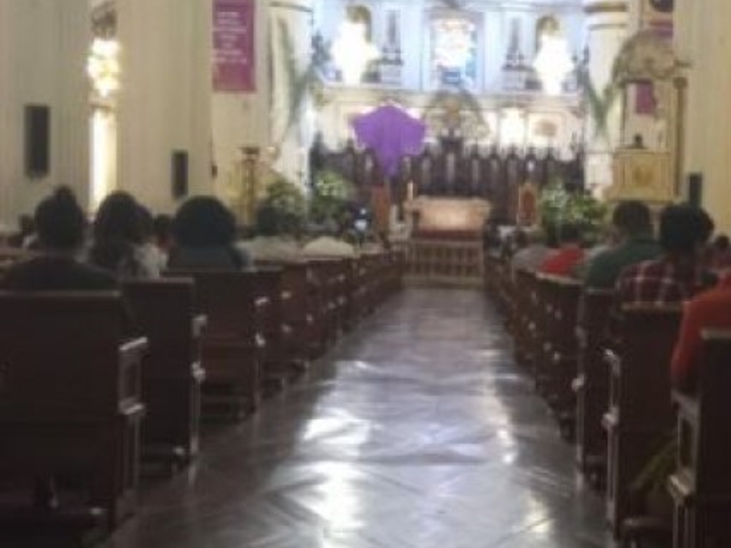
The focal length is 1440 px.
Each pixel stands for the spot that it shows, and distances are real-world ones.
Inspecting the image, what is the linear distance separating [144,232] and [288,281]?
160 inches

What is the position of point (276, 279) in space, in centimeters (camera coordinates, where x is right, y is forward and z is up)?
(-65, 1066, -5)

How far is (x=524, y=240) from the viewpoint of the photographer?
788 inches

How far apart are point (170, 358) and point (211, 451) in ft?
2.71

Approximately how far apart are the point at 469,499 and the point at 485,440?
1.81m

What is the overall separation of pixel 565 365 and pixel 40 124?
654 cm

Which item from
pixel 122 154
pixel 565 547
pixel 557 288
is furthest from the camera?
pixel 122 154

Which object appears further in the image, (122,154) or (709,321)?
(122,154)

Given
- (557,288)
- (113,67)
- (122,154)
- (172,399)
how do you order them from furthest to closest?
1. (113,67)
2. (122,154)
3. (557,288)
4. (172,399)

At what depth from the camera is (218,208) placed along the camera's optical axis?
31.3 ft

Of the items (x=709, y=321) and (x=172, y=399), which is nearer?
(x=709, y=321)

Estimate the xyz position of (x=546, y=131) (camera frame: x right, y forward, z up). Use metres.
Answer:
(5.43, 42.83, 4.27)

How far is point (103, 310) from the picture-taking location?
579 cm

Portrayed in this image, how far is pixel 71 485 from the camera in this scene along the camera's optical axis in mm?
6613

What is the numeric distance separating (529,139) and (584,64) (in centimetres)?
410

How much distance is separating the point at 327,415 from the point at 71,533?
12.9ft

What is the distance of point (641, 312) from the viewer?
223 inches

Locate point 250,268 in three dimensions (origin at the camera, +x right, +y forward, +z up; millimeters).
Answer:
(-742, 9415, 37)

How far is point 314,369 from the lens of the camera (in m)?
12.5

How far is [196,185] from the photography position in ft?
52.5

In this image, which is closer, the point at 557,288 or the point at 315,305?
the point at 557,288

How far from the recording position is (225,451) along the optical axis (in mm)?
7991

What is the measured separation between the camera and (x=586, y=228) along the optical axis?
785 inches
